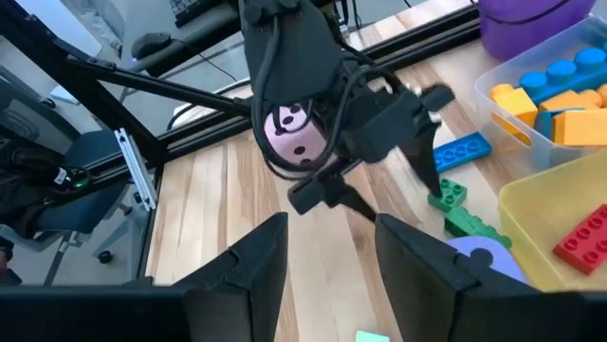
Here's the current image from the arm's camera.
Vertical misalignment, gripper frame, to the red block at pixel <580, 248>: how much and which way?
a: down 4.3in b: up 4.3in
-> a
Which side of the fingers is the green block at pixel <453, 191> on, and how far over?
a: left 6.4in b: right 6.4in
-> b
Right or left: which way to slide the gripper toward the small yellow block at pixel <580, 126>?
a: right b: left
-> a
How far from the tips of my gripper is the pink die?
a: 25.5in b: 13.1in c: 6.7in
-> b
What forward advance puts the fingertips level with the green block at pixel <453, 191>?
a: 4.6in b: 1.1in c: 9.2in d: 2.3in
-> c
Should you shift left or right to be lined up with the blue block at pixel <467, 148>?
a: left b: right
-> b
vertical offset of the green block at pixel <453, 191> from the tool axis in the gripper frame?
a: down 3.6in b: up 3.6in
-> a
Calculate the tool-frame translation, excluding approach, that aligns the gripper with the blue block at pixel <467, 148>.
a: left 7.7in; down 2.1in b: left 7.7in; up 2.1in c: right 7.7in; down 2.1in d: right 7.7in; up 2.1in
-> c
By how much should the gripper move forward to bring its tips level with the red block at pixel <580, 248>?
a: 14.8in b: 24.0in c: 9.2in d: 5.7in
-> d
